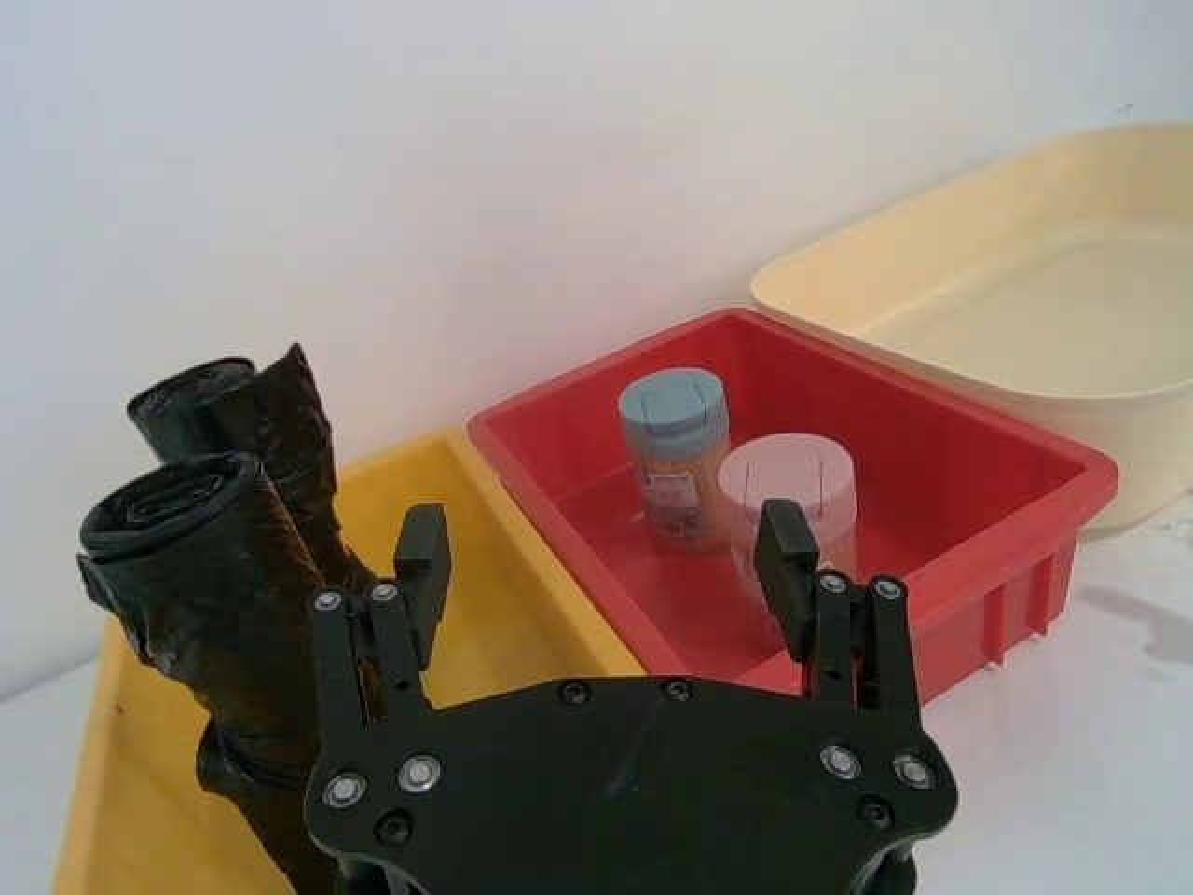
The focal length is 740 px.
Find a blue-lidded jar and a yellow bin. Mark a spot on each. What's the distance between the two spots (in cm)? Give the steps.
Blue-lidded jar: pixel (673, 411), depth ≈ 31.4 cm
Yellow bin: pixel (146, 834), depth ≈ 24.3 cm
Difference in the image plane ≈ 23.3 cm
Depth difference = 31.4 - 24.3 = 7.1 cm
Straight-line distance = sqrt(difference in the image plane^2 + depth difference^2) = sqrt(23.3^2 + 7.1^2) = 24.4 cm
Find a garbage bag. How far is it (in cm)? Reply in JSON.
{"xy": [220, 405], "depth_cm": 23.4}
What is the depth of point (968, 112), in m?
0.539
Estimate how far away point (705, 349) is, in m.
0.426
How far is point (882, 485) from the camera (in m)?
0.348
